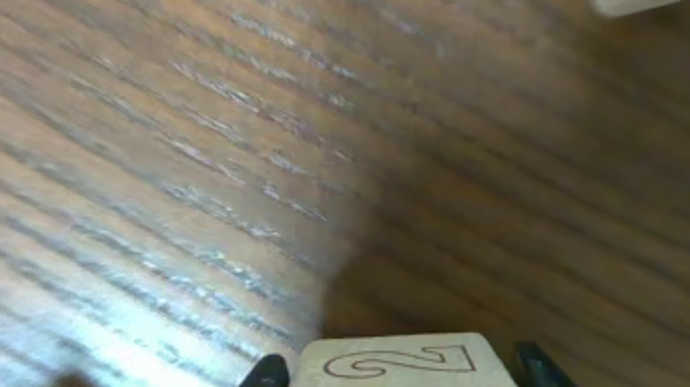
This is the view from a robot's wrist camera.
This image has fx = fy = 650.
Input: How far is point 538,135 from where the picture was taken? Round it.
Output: About 11 cm.
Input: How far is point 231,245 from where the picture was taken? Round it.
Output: About 11 cm.
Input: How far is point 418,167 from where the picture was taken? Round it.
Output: About 11 cm.
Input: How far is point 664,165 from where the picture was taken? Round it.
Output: About 11 cm.
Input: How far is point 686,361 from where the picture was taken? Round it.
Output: About 11 cm.
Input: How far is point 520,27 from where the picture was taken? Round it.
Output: About 11 cm.
